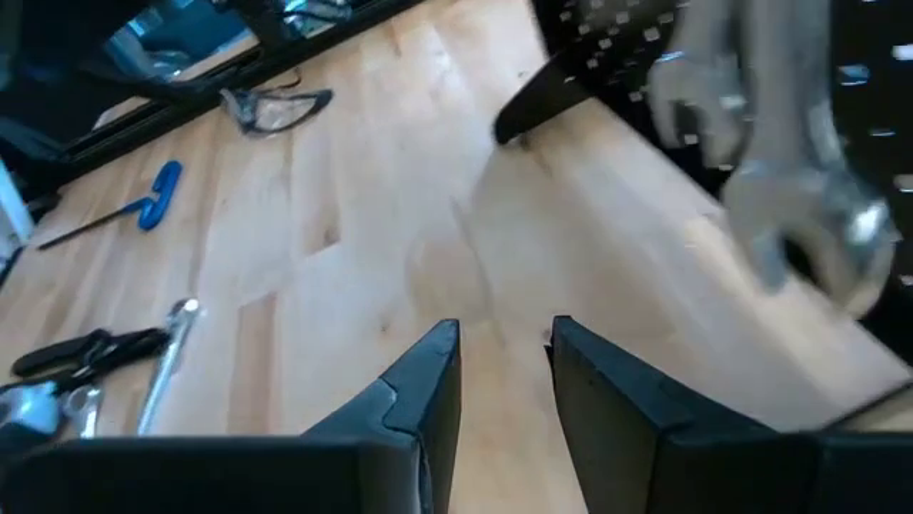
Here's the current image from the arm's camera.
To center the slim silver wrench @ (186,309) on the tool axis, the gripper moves 8.9 in left and 4.1 in down.
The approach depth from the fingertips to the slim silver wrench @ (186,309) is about 8.7 in.
